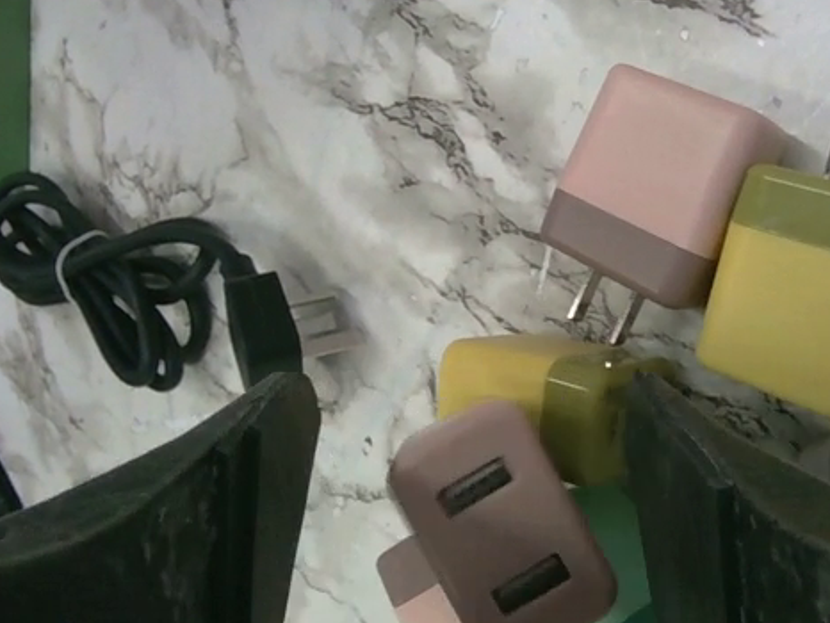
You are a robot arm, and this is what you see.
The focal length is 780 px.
### Were the pink charger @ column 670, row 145 moved across to the gripper's other side, would it appear right of the gripper in the image?
No

### If the camera swivels sideways, in which direction, left or right, does the pink charger get centred before it is lost?
Right

